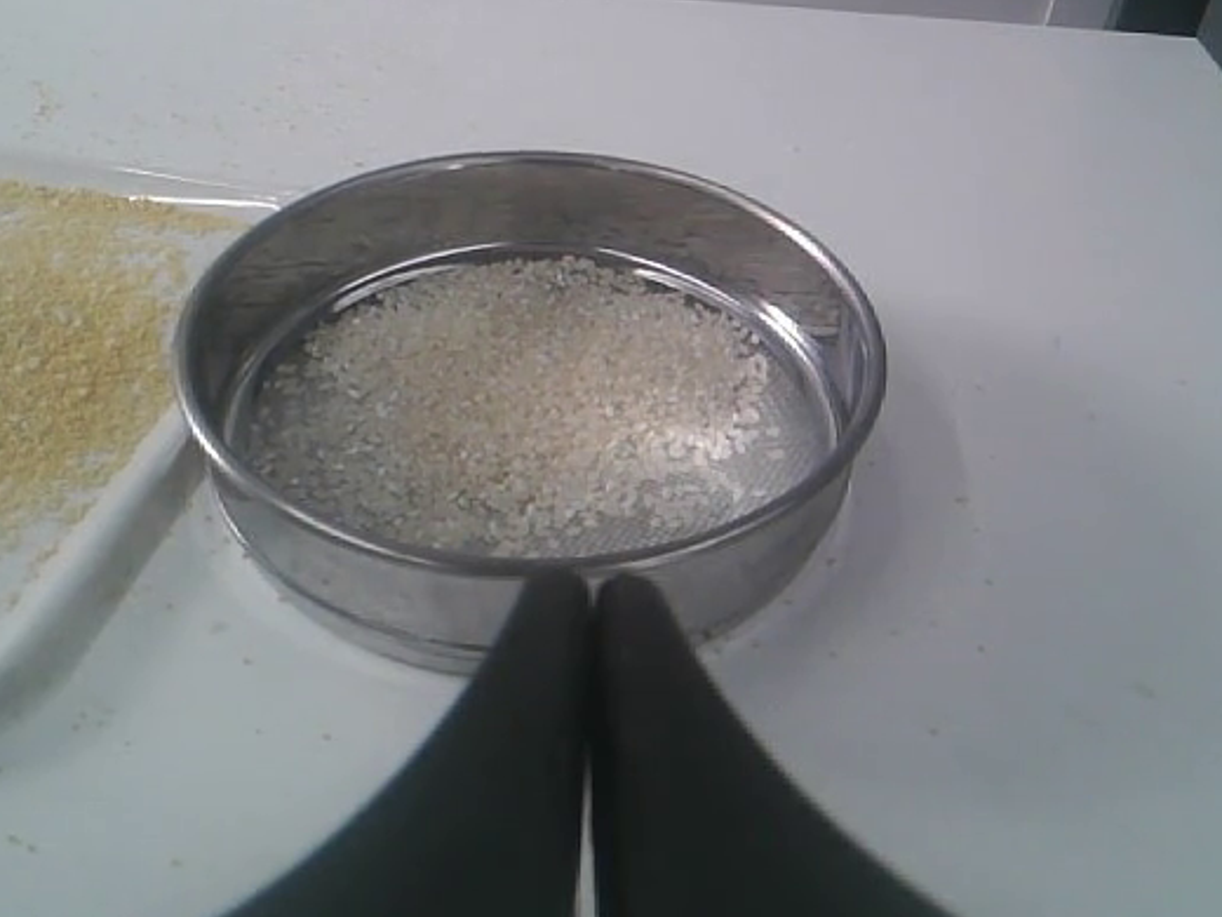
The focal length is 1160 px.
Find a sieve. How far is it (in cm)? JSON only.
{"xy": [670, 233], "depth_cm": 43.1}
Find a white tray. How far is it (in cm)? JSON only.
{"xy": [48, 605], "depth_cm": 31.4}
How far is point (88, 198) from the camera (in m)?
0.479
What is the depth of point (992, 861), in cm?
27.1
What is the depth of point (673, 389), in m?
0.409
